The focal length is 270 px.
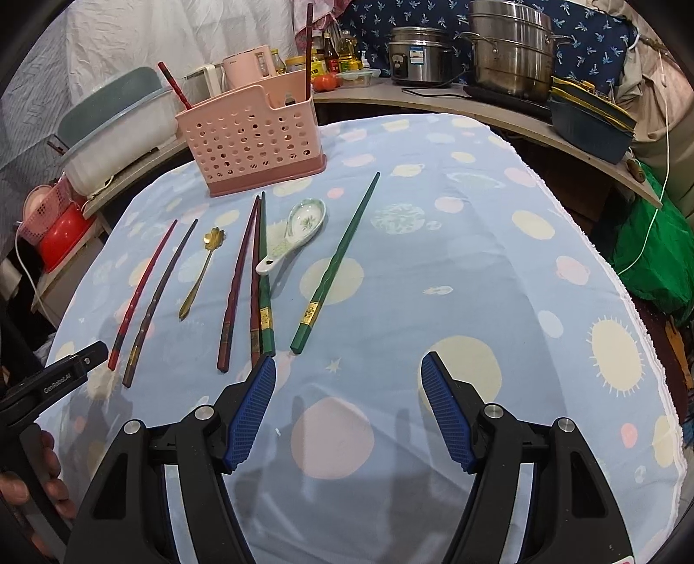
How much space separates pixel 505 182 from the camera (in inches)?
10.64

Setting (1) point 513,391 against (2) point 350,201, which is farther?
(2) point 350,201

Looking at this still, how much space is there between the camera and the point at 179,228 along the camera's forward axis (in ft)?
1.046

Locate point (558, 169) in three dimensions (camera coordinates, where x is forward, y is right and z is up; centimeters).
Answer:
(48.4, 54.1, 31.7)

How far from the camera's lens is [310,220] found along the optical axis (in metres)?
0.265

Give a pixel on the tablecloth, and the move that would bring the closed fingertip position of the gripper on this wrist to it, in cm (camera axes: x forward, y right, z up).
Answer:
(456, 269), offset (6.7, 8.2, 5.4)

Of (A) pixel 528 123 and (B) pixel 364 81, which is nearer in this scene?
(A) pixel 528 123

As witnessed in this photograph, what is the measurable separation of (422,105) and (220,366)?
0.699 metres

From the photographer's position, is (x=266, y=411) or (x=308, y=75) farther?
(x=308, y=75)

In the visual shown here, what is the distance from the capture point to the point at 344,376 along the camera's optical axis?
0.160 meters

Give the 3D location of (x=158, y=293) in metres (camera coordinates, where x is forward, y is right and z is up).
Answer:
(0.239, -0.205, -0.002)

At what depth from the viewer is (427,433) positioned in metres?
0.126

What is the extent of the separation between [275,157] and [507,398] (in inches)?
14.29

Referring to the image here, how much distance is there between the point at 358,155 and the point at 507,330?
0.317 meters

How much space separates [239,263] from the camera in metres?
0.240

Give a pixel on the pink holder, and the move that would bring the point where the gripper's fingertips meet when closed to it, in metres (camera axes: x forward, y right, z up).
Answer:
(252, 143), offset (0.170, -0.128, 0.231)

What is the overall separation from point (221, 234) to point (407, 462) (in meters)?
0.280

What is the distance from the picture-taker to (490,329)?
159mm

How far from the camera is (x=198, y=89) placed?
0.674 m
